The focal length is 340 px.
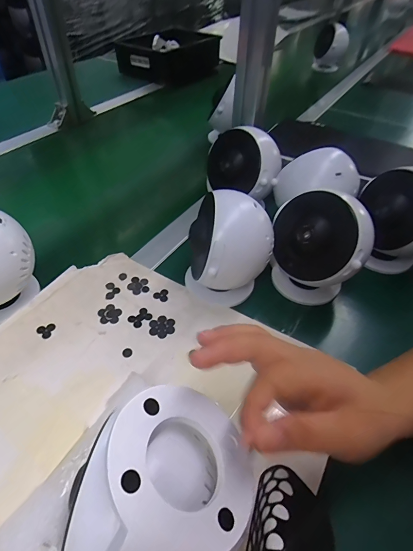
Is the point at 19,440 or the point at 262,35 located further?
the point at 262,35

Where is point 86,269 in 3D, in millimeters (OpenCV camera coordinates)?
(-153, -8, 433)

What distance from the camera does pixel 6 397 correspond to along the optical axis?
321 mm

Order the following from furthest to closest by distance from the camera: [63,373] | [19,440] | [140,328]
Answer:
[140,328] > [63,373] > [19,440]

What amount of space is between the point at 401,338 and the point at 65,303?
45.9 centimetres

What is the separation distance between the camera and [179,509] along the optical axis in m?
0.164

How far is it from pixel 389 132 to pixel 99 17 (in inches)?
45.65

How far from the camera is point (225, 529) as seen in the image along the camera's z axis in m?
0.168

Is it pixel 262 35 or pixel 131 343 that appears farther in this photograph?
pixel 262 35

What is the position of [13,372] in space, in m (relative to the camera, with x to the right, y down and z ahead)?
(-0.193, 0.097, 0.338)

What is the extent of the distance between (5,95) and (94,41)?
49.4 centimetres

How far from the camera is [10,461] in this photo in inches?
11.23

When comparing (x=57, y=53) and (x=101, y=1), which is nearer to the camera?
(x=57, y=53)

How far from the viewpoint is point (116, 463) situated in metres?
0.161

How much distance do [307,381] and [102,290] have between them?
290 mm

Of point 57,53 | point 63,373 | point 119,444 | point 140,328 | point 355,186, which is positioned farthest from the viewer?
point 57,53

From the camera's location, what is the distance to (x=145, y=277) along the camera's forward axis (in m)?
0.430

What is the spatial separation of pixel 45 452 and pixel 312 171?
1.429 ft

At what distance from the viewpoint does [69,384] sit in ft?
1.098

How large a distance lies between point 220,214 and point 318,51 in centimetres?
125.4

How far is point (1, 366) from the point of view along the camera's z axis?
341 mm

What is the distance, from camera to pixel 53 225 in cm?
132.0

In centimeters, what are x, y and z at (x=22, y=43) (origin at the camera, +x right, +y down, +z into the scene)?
(-62.1, -78.3, 114.2)
